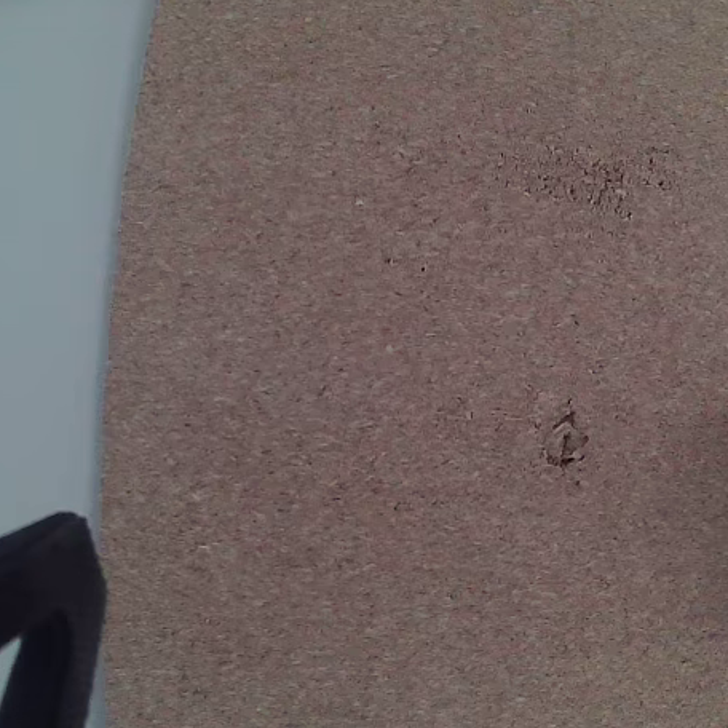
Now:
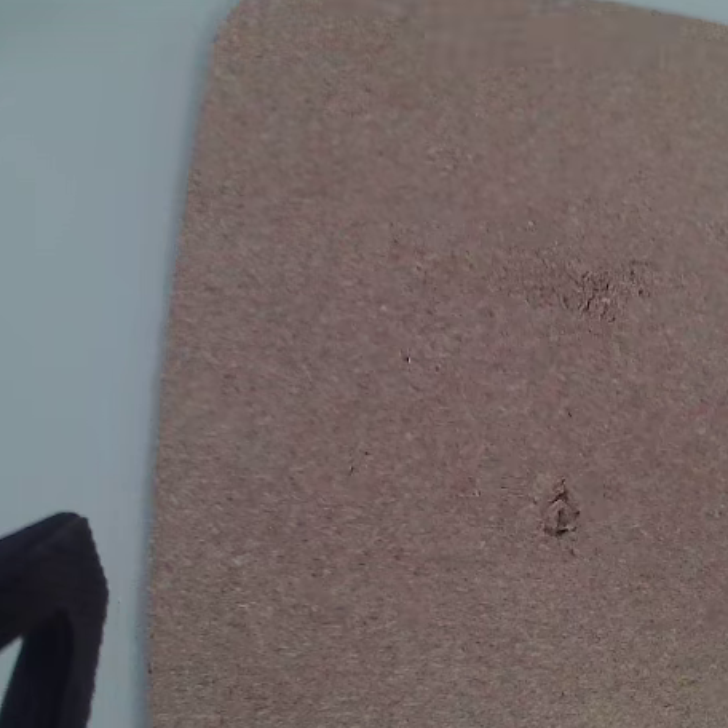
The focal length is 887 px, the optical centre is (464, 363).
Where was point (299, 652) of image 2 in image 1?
[266, 599]
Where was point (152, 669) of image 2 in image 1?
[107, 619]
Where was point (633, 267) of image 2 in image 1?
[651, 155]
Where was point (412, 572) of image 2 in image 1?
[393, 507]
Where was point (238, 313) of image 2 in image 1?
[197, 213]
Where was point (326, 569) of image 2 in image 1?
[295, 504]
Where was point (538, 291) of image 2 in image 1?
[542, 181]
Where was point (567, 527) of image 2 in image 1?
[574, 455]
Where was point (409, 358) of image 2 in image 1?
[390, 259]
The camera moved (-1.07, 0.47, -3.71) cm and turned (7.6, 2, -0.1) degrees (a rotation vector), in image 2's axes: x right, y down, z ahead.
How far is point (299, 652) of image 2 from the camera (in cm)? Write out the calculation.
In image 1: (266, 599)
Lens distortion: too large to triangulate
Depth ≈ 24.2 cm
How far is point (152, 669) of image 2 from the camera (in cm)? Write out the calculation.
In image 1: (107, 619)
Lens distortion: too large to triangulate
Depth ≈ 23.5 cm
